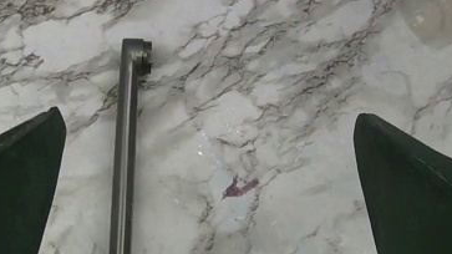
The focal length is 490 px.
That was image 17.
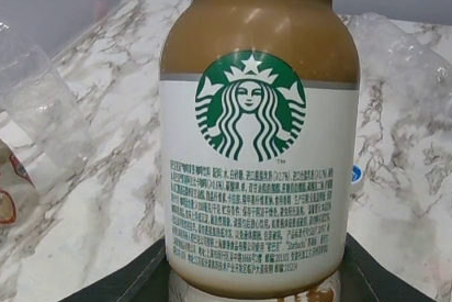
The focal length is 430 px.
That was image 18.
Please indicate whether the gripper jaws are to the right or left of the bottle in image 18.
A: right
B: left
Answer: A
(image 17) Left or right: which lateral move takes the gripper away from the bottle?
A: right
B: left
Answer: B
